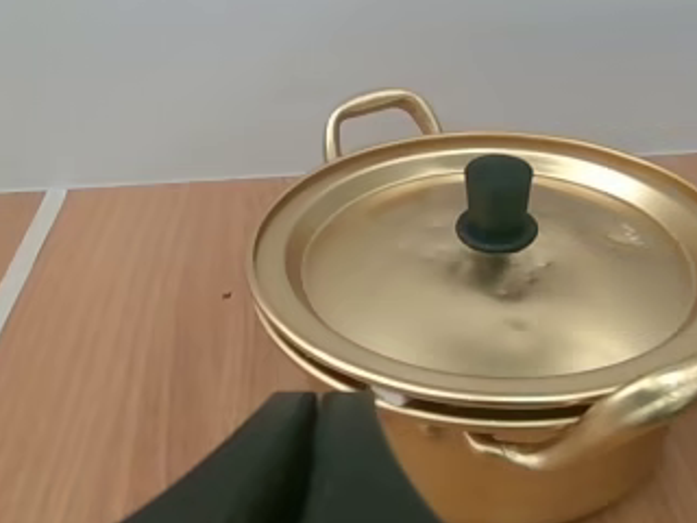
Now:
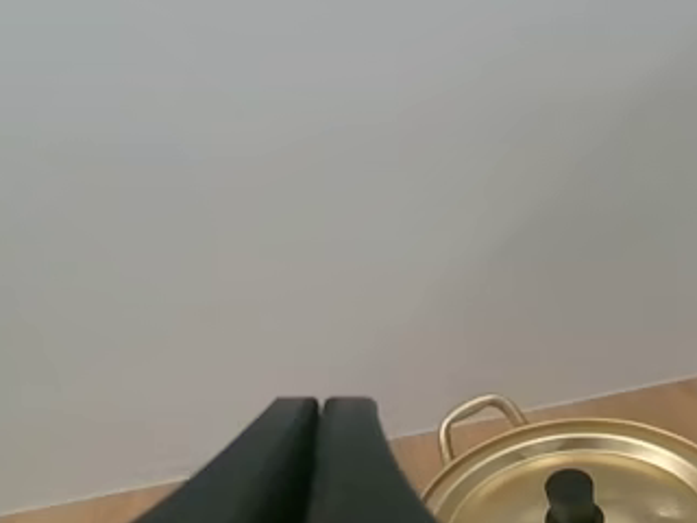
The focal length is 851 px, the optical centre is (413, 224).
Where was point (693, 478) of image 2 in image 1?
[658, 207]
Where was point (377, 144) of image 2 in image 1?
out of view
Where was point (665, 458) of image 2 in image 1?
[622, 185]
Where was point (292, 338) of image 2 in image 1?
[151, 16]
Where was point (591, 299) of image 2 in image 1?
[540, 29]
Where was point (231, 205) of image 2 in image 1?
out of view
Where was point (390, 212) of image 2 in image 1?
out of view
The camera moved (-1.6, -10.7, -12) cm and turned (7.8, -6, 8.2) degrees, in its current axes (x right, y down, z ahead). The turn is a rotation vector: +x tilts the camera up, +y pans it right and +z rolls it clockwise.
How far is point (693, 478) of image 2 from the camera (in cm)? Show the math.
Match in image 1: (658, 207)
Lens distortion: small
Without the rotation = (658, 207) rotated by (-7.8, 6, -8.2) degrees = (762, 282)
Shift in y = 282 - 478 = -196 px
Pixels from centre = 282 - 224 = 58 px
Depth = (focal length * move down - pixels from centre * move ahead) / shift = (851 * (-10.7) - 58 * (-12)) / (-196) = (-9105.7 - (-696)) / (-196) = -8409.7 / (-196) = 42.9 cm
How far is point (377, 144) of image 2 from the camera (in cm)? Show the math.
Match in image 1: out of view, so can't triangulate
Depth ≈ 52.8 cm
